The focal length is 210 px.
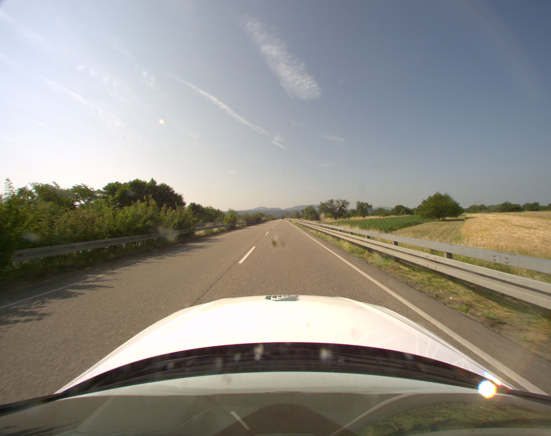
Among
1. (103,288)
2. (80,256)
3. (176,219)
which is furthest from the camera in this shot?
(176,219)

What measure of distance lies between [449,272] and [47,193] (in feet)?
135

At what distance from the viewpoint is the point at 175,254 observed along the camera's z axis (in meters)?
9.01

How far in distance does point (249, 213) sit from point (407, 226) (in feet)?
114

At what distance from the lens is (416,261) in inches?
189

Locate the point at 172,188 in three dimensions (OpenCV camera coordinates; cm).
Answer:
(-2385, -611, 4600)

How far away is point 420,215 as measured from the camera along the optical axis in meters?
66.5

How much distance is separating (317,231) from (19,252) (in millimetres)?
18208

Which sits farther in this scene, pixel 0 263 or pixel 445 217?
pixel 445 217

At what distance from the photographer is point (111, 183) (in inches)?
1636

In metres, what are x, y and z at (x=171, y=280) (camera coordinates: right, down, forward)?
(-2.68, 1.56, 5.11)

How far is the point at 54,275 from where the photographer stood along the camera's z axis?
613 centimetres

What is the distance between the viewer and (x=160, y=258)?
8096mm

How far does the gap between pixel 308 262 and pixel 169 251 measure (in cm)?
705

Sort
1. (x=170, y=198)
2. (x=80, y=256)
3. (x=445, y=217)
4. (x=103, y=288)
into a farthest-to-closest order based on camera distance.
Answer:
(x=445, y=217) → (x=170, y=198) → (x=80, y=256) → (x=103, y=288)

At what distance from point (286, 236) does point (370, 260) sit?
31.9ft

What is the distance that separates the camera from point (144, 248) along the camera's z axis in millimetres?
10188

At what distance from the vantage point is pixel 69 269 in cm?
664

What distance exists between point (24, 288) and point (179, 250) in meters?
5.52

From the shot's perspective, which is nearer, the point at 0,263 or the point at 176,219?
the point at 0,263

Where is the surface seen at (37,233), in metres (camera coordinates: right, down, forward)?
(-6.55, 0.45, 5.59)

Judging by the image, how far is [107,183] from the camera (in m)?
40.4
